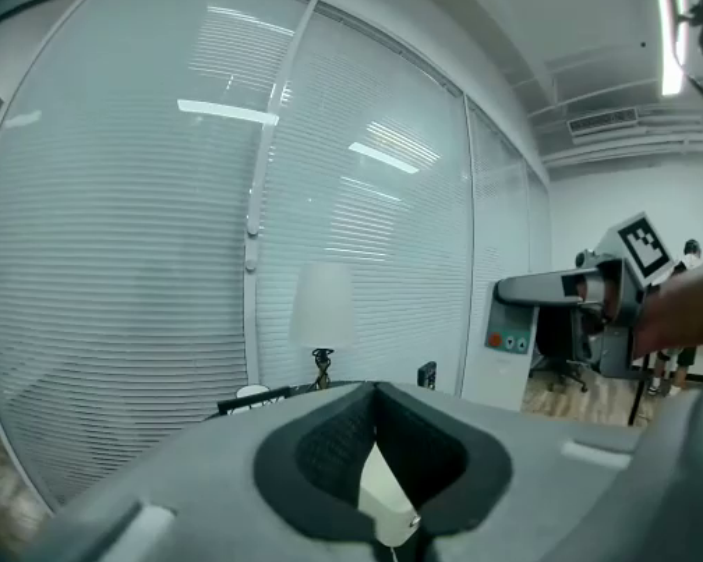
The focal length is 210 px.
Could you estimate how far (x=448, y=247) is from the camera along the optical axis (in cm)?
96.9

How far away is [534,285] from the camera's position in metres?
0.15

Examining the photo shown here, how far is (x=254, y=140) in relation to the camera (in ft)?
1.79

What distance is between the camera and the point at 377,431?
0.304 ft

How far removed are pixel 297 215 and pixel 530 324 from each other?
2.048 ft

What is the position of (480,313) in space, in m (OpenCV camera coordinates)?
(0.792, 0.200, 1.145)

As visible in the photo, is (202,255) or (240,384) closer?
(202,255)

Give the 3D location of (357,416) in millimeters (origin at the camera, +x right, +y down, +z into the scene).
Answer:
(2, 59, 82)

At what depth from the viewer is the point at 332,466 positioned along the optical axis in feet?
0.21

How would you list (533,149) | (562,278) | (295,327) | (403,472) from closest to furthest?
(403,472)
(562,278)
(295,327)
(533,149)

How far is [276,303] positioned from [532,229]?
2.34m

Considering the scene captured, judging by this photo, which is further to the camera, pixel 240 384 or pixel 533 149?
pixel 533 149

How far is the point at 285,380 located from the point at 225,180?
615mm

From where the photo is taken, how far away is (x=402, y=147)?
809 mm

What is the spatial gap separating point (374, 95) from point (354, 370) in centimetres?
113.0

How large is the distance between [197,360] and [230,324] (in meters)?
0.14

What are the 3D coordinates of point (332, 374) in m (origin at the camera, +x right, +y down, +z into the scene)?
(-0.069, 0.324, 0.695)

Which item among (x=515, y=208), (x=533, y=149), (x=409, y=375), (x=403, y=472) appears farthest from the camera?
(x=533, y=149)

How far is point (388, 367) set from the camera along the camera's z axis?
0.81 metres

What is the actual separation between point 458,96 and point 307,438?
5.788 ft

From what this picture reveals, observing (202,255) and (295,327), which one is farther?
(202,255)

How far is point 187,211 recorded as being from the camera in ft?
1.58

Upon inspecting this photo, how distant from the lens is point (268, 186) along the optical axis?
22.76 inches
